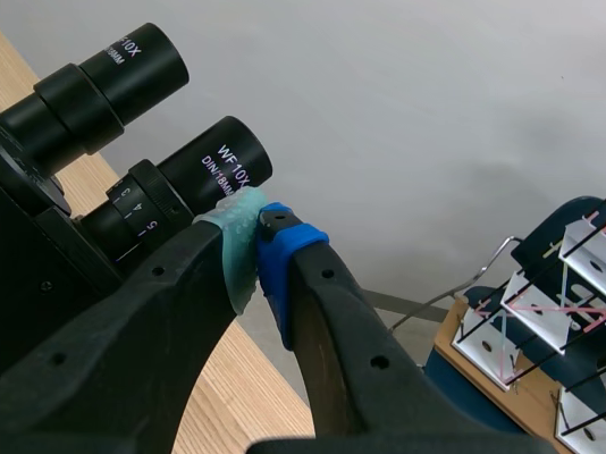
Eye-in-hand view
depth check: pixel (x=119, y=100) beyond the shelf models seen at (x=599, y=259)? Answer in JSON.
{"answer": false}
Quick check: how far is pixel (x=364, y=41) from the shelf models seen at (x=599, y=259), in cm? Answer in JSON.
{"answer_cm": 70.0}
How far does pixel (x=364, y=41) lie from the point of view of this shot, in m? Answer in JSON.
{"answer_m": 0.965}
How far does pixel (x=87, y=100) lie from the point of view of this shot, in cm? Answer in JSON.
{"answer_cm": 17.2}
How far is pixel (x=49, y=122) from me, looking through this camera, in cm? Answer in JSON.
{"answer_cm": 16.8}
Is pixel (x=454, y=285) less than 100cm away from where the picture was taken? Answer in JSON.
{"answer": false}
